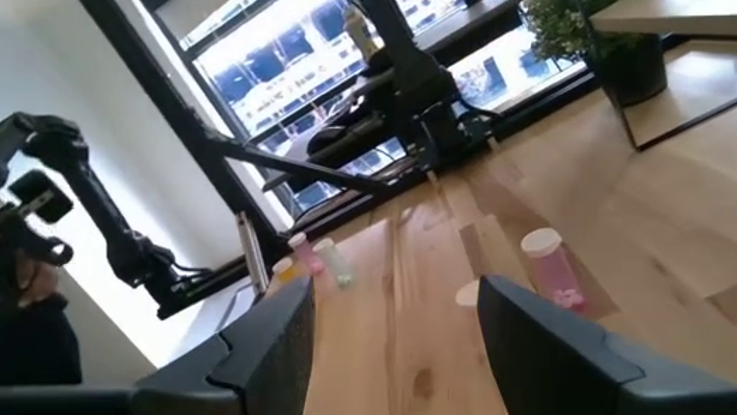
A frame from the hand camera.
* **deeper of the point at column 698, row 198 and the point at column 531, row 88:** the point at column 531, row 88
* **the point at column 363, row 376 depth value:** 40.7 cm
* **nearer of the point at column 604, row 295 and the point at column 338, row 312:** the point at column 604, row 295
